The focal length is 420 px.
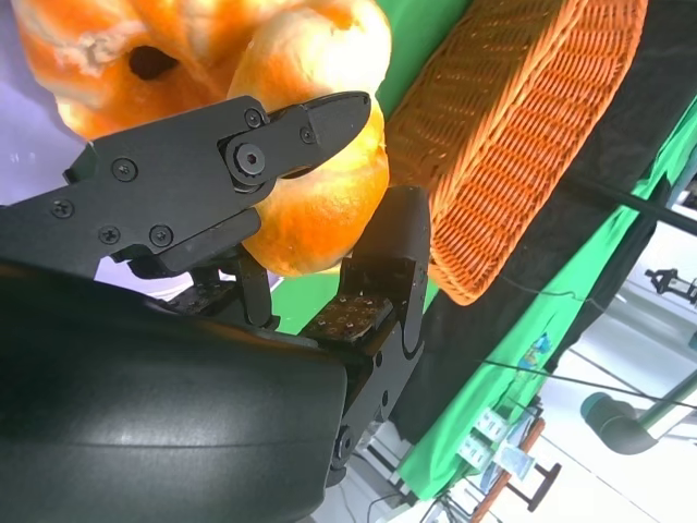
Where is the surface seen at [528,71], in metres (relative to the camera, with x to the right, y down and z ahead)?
(0.099, -0.108, 0.239)

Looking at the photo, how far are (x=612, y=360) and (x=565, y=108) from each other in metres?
1.643

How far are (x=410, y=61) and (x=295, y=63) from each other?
0.185 meters

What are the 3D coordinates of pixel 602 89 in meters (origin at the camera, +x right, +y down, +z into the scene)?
(0.236, -0.162, 0.398)

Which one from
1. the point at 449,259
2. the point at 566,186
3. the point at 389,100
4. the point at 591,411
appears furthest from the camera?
the point at 591,411

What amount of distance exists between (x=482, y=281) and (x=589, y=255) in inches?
21.92

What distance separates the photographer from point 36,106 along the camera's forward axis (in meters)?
0.148

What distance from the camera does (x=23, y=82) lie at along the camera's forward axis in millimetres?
143

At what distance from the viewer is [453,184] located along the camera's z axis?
236 mm

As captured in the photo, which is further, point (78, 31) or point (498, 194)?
point (498, 194)

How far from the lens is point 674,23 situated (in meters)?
0.838

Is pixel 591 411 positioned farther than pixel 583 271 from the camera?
Yes

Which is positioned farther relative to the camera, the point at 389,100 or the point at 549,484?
the point at 549,484

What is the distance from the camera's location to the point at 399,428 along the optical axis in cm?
81.4

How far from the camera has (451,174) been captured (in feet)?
0.773

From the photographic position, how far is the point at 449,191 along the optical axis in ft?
0.775

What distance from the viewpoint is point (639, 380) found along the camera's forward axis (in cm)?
164.8

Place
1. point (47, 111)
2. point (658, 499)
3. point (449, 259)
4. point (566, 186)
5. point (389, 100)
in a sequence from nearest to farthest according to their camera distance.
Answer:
point (47, 111)
point (389, 100)
point (449, 259)
point (566, 186)
point (658, 499)

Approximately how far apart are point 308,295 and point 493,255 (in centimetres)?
17.8

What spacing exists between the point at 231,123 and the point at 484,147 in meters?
0.178

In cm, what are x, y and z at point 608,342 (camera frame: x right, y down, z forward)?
(103.9, 33.9, 171.8)

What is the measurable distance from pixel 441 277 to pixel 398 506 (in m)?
0.665

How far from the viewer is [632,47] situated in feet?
1.250
